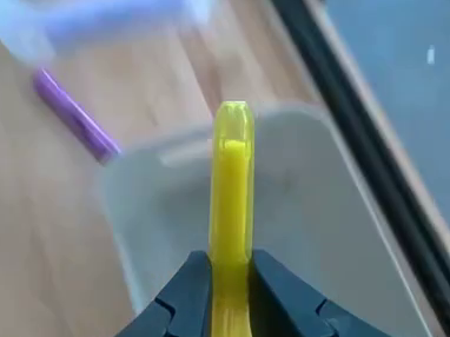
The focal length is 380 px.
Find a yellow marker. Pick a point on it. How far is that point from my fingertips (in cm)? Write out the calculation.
Where the fingertips would meet: at (233, 265), depth: about 10.9 cm
Yellow marker: at (232, 200), depth: about 9.6 cm
Ahead = object depth - fingertip depth = 9.6 - 10.9 = -1.3 cm
Right of the fingertips: about -0.1 cm
Down from the fingertips: about -1.8 cm
Straight-line distance = sqrt(ahead^2 + right^2 + down^2) = sqrt((-1.3)^2 + (-0.1)^2 + (-1.8)^2) = 2.2 cm
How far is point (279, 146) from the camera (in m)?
0.248
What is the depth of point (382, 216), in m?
0.289
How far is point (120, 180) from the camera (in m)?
0.217
